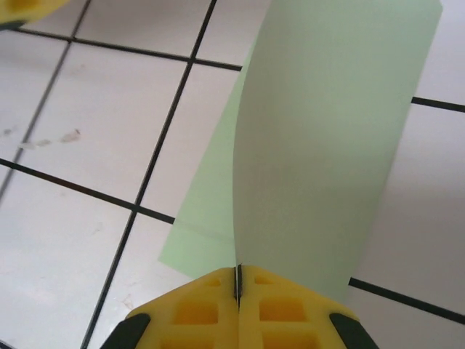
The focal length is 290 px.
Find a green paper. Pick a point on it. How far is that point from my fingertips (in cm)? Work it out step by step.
Where the fingertips would meet: pixel (238, 283), depth ≈ 9.3 cm
Green paper: pixel (336, 65), depth ≈ 16.3 cm
Ahead = object depth − fingertip depth = 16.3 − 9.3 = 7.0 cm
Right of the fingertips ≈ 5.8 cm
Down from the fingertips ≈ -9.9 cm
Distance = √(ahead² + right² + down²) = √(7.0² + 5.8² + (-9.9)²) = 13.4 cm
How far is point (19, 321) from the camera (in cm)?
16.9
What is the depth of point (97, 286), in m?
0.16
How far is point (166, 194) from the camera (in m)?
0.17
